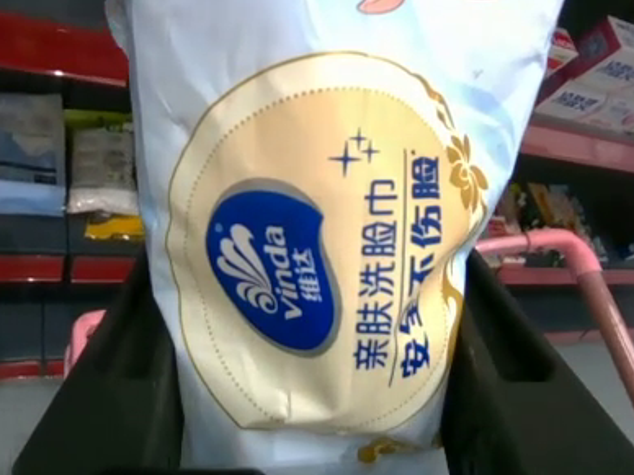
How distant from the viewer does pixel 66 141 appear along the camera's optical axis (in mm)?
775

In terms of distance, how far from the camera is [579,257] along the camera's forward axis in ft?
2.183

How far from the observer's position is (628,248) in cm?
142.5

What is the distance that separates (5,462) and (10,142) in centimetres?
62.7

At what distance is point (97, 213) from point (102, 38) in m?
0.384

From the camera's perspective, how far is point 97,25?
1.291ft

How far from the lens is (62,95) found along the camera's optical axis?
30.76 inches

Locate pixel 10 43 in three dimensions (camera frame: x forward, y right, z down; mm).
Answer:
(371, -227, -145)

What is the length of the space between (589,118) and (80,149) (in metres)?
0.694

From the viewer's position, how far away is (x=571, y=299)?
1.749 meters

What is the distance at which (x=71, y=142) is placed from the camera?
30.36 inches

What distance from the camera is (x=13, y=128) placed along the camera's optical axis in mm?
696

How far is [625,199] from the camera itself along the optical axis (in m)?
1.514

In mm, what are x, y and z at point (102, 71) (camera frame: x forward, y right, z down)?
(413, -173, -134)

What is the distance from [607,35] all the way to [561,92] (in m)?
0.070

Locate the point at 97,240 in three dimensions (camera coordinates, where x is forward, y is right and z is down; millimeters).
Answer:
(727, -313, 6)
